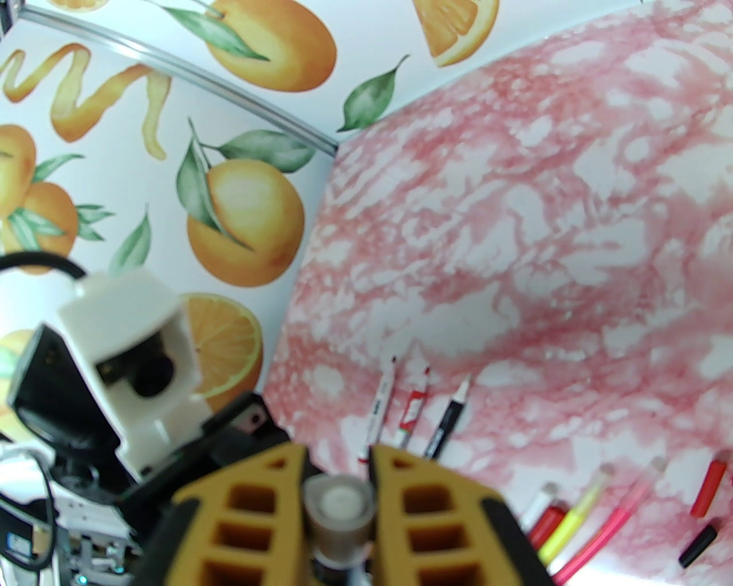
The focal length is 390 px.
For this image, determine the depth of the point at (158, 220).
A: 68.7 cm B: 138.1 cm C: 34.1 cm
A: 68.7 cm
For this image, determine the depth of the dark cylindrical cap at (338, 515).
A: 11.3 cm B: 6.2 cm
B: 6.2 cm
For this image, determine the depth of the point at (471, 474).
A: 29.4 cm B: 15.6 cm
A: 29.4 cm
